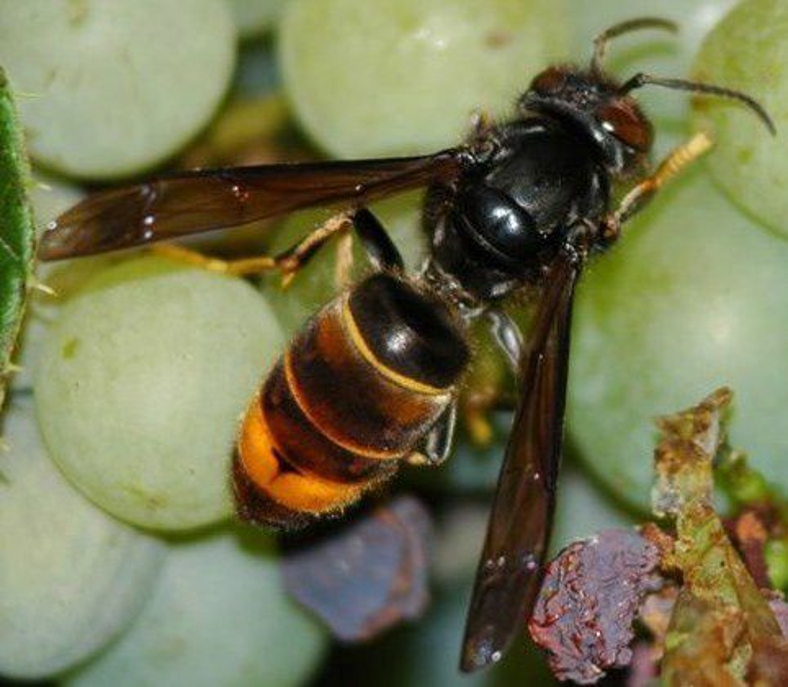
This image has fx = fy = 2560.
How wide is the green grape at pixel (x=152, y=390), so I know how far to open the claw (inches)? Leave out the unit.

0.5

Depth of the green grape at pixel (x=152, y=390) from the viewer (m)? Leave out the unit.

0.123

